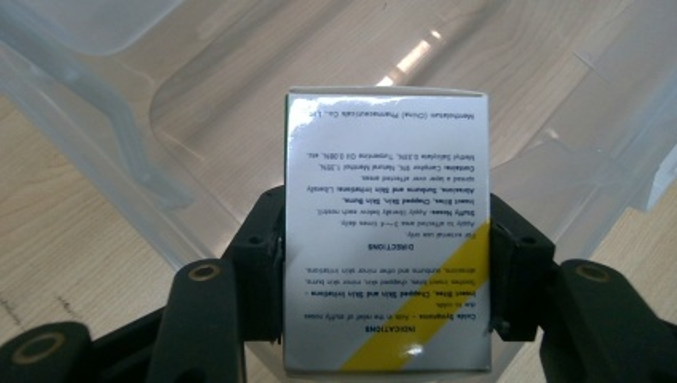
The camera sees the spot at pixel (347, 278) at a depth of 7.6 centimeters.
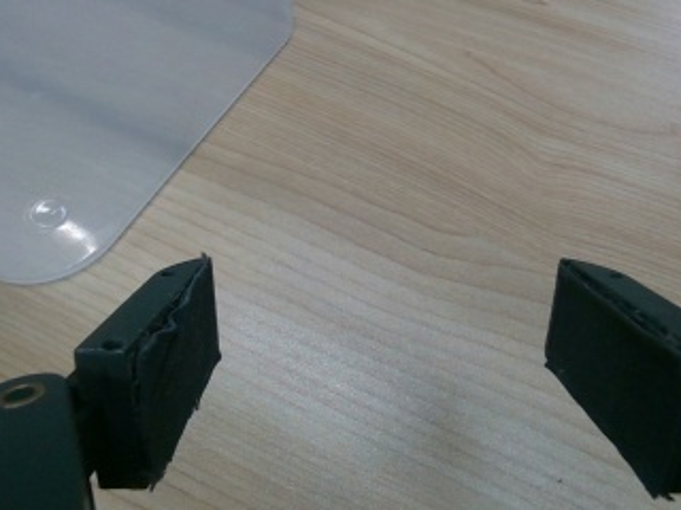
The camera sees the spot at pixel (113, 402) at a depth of 6.4 centimeters.
